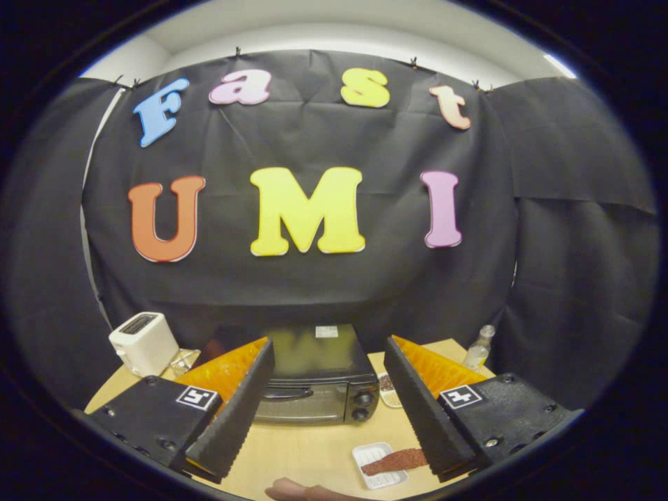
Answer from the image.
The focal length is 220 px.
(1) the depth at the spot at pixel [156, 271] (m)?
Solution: Somewhere near 0.638 metres.
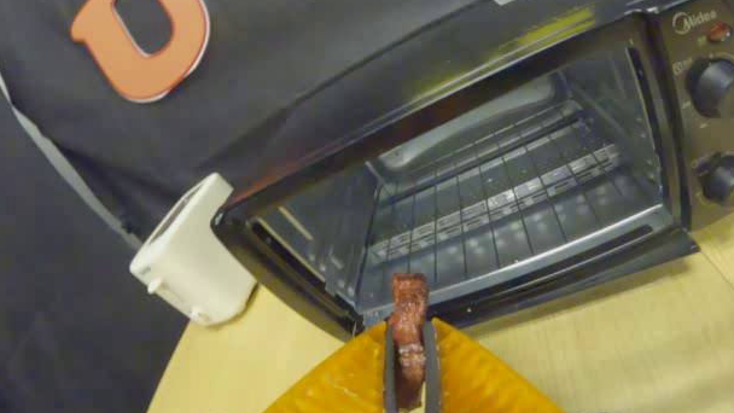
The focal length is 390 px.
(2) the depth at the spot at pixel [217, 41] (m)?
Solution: Somewhere near 0.535 metres.
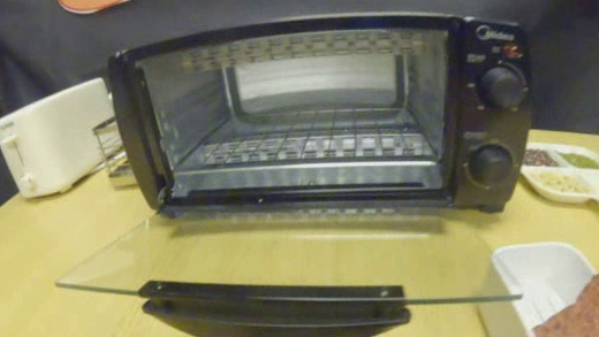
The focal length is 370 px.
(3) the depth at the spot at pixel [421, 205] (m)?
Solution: Somewhere near 0.297 metres.
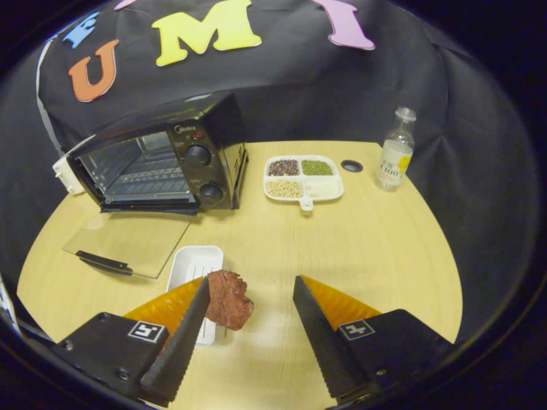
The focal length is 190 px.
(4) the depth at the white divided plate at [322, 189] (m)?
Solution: Somewhere near 0.362 metres.
